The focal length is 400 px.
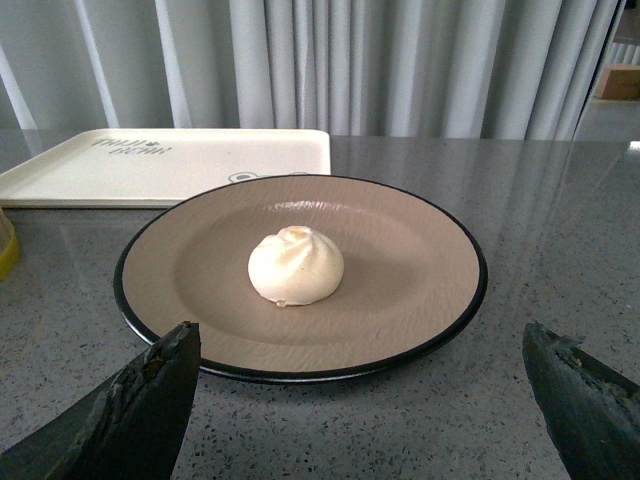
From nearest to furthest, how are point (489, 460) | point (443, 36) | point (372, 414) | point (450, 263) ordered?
point (489, 460) → point (372, 414) → point (450, 263) → point (443, 36)

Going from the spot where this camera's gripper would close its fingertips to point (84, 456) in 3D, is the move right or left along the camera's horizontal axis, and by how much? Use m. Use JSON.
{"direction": "left", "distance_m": 0.045}

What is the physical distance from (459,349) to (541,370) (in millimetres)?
156

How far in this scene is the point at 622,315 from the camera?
0.882 feet

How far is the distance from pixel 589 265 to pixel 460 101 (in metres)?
0.395

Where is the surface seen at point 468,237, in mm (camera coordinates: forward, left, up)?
(259, -97, 5)

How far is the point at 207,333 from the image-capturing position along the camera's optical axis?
199mm

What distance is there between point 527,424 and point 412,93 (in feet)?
1.752

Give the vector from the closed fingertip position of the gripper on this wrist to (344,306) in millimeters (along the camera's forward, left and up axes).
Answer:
(153, -8, -17)

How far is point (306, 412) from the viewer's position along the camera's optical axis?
0.200 metres

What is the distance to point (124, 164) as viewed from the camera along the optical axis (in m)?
0.525

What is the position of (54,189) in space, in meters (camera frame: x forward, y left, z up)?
(0.449, 0.303, 0.063)

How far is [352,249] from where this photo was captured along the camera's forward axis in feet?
0.986

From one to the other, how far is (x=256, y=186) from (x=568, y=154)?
0.493 meters

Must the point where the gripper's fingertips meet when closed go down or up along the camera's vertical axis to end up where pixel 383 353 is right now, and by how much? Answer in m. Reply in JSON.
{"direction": "down", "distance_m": 0.026}

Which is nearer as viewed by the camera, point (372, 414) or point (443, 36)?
point (372, 414)

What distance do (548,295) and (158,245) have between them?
0.275m

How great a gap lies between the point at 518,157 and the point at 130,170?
531 millimetres

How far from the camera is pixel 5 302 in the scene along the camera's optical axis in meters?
0.277

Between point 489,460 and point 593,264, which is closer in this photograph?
point 489,460

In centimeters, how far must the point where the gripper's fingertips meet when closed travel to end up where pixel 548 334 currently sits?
4.6

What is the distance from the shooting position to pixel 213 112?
654mm

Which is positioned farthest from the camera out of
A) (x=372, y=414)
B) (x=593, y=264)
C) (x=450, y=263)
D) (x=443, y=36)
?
(x=443, y=36)

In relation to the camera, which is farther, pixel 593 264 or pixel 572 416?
pixel 593 264

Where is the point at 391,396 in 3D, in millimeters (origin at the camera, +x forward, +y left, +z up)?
(209, -37, -80)

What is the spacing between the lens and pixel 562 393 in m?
0.084

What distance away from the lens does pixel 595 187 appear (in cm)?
47.0
